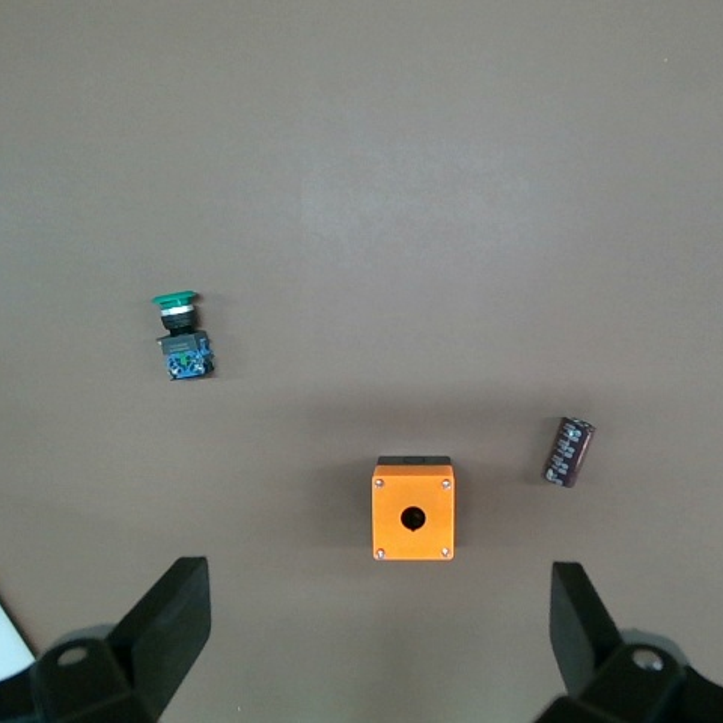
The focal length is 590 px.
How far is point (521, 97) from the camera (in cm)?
52.3
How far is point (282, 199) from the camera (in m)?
0.536
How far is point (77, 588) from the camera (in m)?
0.590
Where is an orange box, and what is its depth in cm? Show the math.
Position in the image: (411, 485)
Edge pixels: (413, 457), (413, 559)
Span in pixels = 559 - 457 = 102 px
True span: about 9.2 cm
Depth = focal length * true span / span in pixels = 590 * 9.2 / 102 = 53.2 cm
